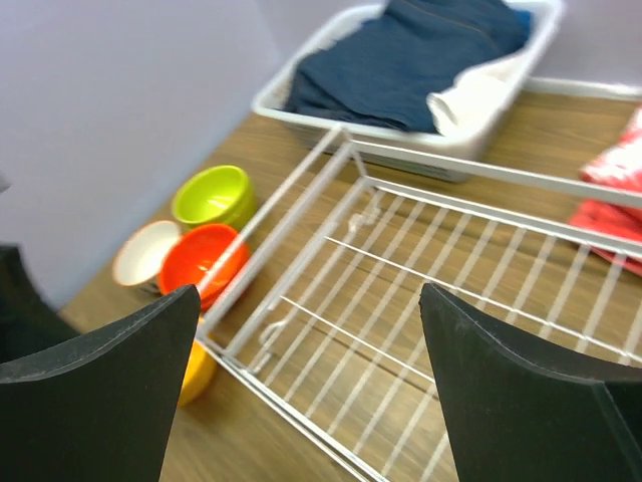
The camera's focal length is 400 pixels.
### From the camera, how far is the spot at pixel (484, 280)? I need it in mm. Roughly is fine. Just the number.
398

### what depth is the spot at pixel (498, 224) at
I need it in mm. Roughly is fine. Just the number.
430

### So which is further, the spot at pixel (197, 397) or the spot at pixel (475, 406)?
spot at pixel (197, 397)

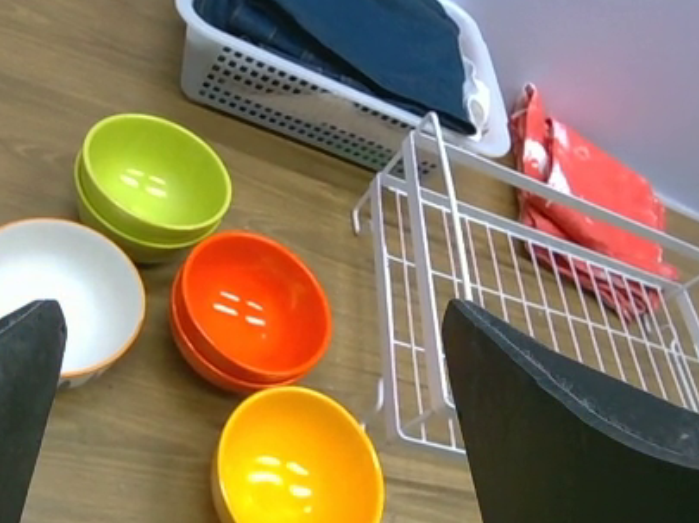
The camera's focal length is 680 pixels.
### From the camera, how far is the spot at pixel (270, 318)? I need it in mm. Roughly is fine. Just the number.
482

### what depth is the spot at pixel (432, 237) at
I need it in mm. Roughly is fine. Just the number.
697

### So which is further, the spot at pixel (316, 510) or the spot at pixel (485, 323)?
spot at pixel (316, 510)

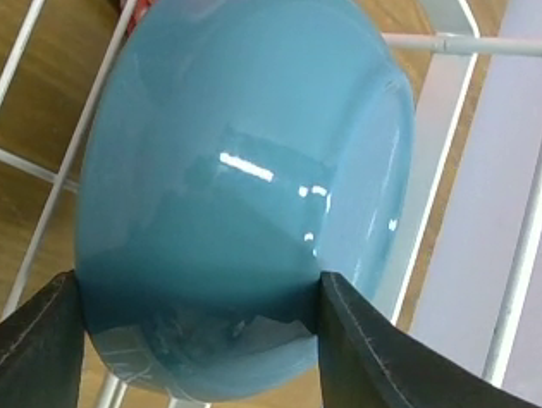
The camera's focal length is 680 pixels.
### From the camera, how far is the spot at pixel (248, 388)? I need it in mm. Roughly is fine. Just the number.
151

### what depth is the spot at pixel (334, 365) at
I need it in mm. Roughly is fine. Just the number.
121

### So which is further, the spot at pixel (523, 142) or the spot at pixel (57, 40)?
spot at pixel (523, 142)

